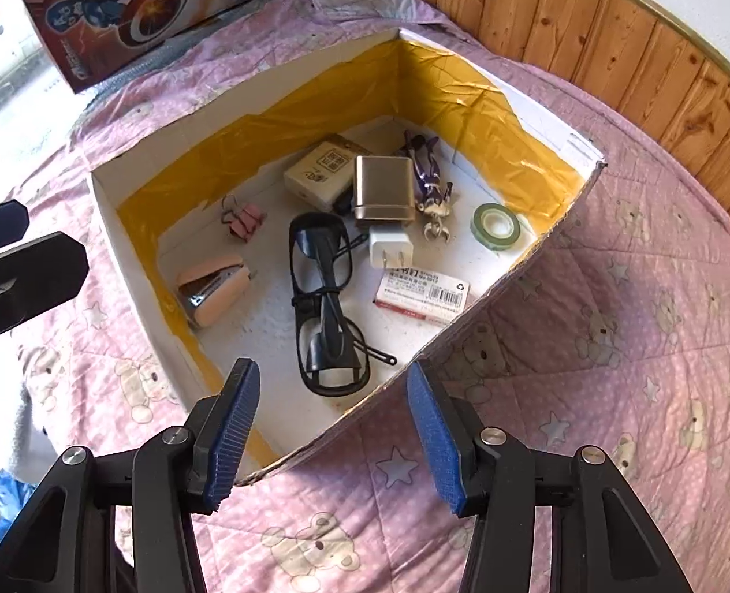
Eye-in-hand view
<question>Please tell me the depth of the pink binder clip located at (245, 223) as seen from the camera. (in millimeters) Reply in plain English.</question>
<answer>Looking through the camera, the pink binder clip located at (245, 223) is about 303 mm away.</answer>
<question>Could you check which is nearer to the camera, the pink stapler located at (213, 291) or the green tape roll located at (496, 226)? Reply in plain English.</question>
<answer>Looking at the pink stapler located at (213, 291) and the green tape roll located at (496, 226), the camera sits closer to the pink stapler.</answer>
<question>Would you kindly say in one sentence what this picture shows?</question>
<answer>The picture shows a gripper positioned in front of an open box holding assorted small household items on a patterned quilted cover.</answer>
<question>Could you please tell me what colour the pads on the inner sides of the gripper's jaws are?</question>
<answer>They are blue.</answer>
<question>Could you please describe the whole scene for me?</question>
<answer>An open white box, partly lined with yellowish-brown tape, rests on a quilted cover printed with teddy bears and stars. Inside it are a stapler, a binder clip, a pair of black glasses, a plug, a roll of tape, a small figurine and a few small boxes or cases. The black jaws of a gripper reach in from the bottom, and a wood-panelled surface is visible at the top right.</answer>
